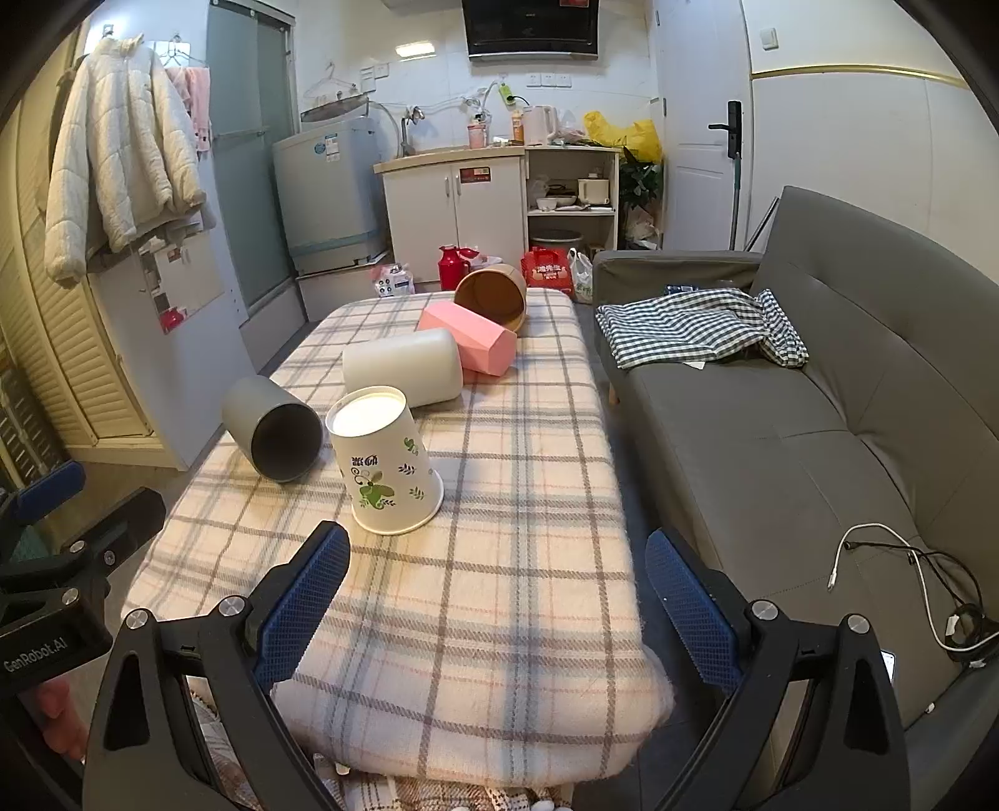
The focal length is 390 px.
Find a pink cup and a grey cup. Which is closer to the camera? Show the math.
Pink cup: at (469, 337), depth ≈ 37.7 cm
Grey cup: at (272, 431), depth ≈ 32.6 cm
Comparison: 32.6 < 37.7
Closer to the camera: grey cup
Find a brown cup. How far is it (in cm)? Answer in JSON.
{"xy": [494, 297], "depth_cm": 50.5}
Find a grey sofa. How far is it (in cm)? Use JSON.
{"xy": [812, 406], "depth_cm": 63.1}
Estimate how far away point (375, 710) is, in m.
0.153
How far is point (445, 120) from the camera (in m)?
1.730
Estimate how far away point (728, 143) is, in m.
1.038
